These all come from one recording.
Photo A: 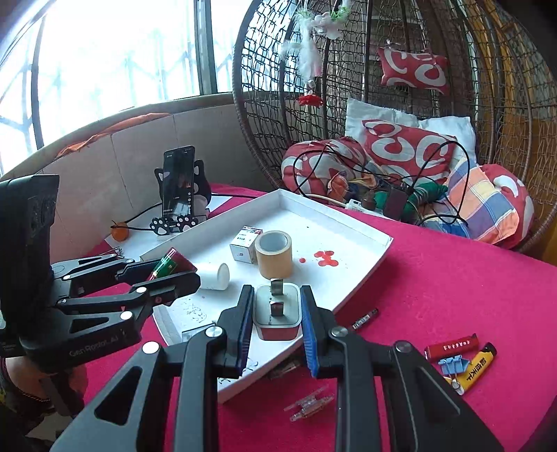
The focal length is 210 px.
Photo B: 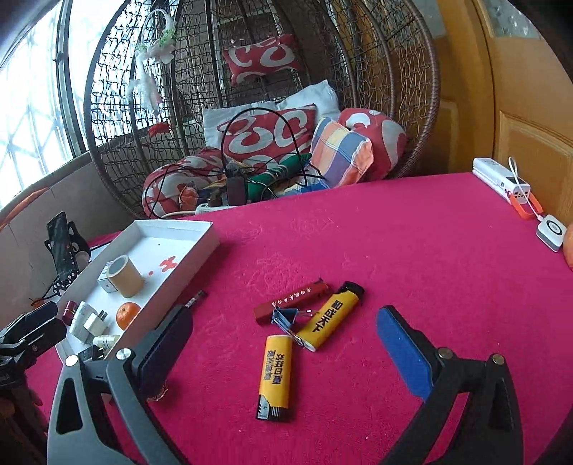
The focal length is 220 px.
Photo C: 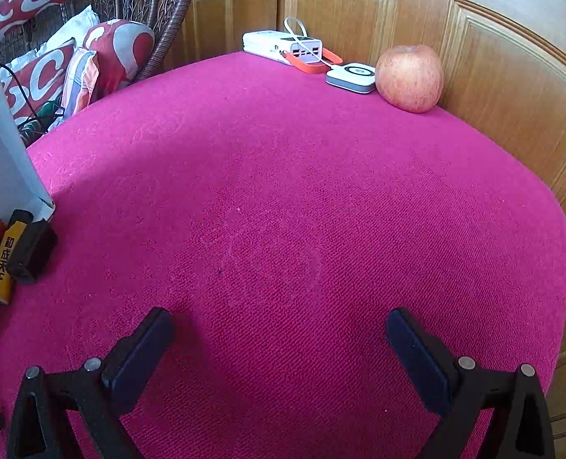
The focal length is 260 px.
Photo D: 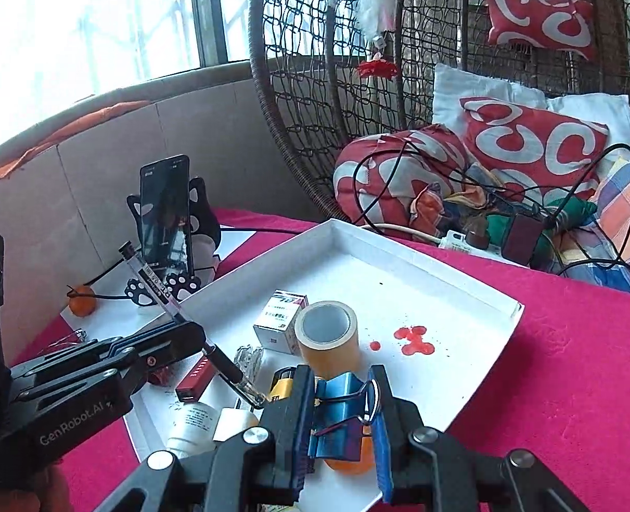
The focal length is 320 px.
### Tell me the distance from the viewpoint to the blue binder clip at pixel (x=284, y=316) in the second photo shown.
178 millimetres

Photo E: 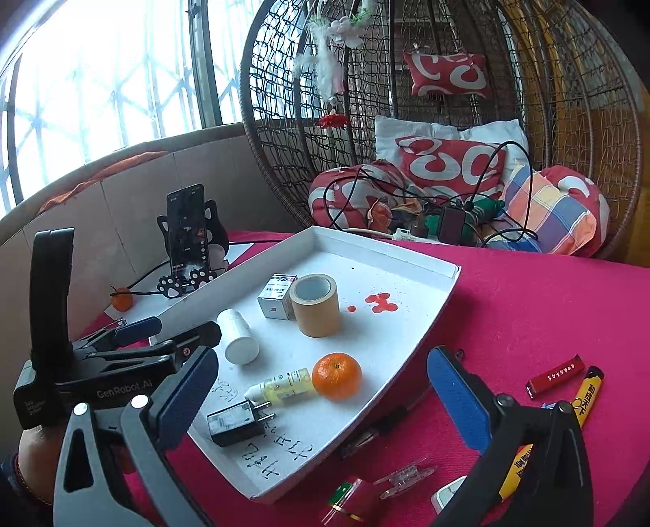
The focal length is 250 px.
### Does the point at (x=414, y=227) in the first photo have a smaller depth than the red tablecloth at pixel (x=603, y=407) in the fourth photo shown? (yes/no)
No

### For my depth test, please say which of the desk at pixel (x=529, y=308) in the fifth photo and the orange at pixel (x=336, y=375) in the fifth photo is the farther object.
The desk

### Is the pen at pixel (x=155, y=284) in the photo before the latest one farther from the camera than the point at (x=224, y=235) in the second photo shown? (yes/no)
No

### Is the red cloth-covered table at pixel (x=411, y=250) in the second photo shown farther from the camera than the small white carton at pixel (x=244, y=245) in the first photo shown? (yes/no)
No

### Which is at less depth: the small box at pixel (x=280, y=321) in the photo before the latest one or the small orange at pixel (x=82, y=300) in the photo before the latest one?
The small box

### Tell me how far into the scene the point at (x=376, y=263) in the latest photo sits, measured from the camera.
348 millimetres

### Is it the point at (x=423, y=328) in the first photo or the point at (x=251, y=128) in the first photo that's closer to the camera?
The point at (x=423, y=328) in the first photo

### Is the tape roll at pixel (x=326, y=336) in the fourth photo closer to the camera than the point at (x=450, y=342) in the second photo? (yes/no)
No

